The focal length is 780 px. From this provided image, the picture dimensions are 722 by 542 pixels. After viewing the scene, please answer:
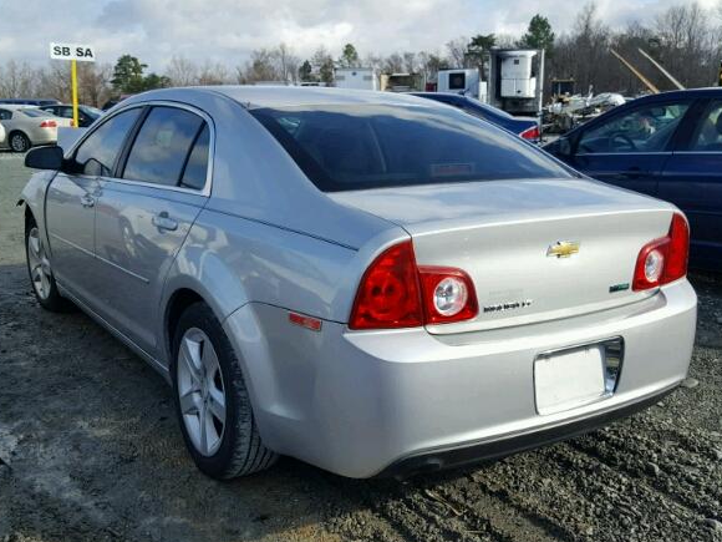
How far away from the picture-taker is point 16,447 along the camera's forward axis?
11.4 ft

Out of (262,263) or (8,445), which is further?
(8,445)

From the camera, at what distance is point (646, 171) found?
6.23 m

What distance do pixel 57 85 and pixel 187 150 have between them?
6526 cm

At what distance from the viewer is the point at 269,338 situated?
8.65ft

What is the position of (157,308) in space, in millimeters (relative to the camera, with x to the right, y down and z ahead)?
(-896, 164, 3423)

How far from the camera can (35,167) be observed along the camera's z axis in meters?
4.79

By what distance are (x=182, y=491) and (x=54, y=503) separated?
480 millimetres

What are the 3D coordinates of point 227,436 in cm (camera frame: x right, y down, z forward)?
(-51, 63, 294)

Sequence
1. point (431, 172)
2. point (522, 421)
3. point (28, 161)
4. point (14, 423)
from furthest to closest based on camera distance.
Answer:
point (28, 161) → point (14, 423) → point (431, 172) → point (522, 421)

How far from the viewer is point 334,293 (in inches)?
94.9

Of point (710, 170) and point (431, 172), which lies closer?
point (431, 172)

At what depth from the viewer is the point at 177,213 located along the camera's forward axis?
3296 mm

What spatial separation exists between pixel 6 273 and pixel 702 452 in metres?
5.84

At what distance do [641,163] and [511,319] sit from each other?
4.27 metres

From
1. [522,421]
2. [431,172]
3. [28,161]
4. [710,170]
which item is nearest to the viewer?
[522,421]

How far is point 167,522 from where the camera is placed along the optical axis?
285 cm

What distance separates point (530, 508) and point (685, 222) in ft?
4.11

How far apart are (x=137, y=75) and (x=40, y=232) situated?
62121 mm

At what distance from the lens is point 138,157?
3.94 meters

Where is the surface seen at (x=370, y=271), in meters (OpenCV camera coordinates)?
(0.03, 0.00, 2.37)

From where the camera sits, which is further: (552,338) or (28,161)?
(28,161)

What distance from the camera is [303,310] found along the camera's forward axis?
2503mm
